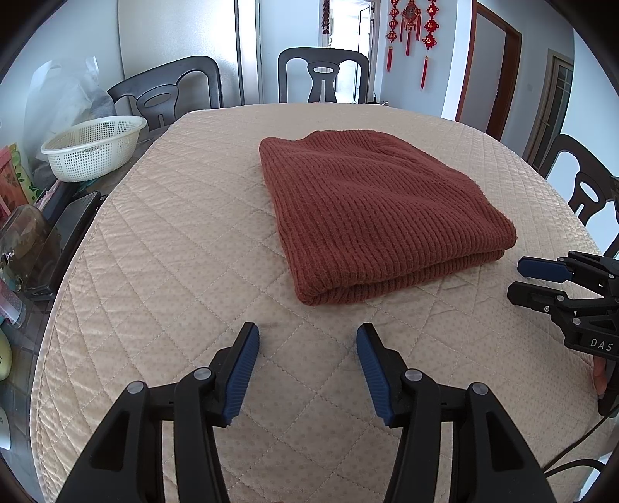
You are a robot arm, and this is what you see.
Going straight from the surface at (296, 288) to the surface at (314, 297) covers 1.1 cm.
In camera coordinates, the surface at (383, 397) has a depth of 7.1 cm.
The camera is separated from the surface at (296, 288) by 12.9 cm.
